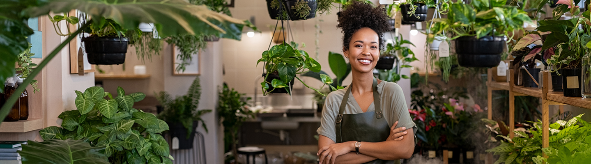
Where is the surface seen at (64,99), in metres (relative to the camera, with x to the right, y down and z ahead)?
(-1.21, 0.09, 2.13)

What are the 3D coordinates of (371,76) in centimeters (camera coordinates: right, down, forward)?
(31, -2, 167)

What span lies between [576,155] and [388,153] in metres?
0.61

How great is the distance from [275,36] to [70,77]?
3.08 meters

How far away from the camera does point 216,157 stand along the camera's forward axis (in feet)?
14.2

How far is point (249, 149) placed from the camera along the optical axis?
15.3ft

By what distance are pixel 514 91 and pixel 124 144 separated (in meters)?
2.09

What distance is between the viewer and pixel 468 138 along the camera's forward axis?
319 centimetres

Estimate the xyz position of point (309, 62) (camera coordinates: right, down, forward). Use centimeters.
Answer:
(6, -8, 173)

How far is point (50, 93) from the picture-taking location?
2094 mm

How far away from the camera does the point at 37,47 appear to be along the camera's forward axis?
199 cm

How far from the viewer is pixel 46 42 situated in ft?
6.81

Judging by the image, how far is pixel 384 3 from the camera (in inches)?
68.6

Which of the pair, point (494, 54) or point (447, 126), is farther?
point (447, 126)

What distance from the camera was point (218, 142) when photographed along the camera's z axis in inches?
175

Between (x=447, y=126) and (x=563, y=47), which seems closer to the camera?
(x=563, y=47)

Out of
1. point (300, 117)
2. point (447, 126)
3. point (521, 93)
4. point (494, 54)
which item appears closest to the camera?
point (494, 54)

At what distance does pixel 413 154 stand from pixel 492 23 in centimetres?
238

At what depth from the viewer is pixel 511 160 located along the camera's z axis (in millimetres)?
2184

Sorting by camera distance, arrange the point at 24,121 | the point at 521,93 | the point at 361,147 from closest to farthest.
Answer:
the point at 361,147
the point at 24,121
the point at 521,93

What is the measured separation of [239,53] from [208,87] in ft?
6.27

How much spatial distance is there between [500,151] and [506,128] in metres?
0.34

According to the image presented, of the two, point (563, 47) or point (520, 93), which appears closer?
point (563, 47)
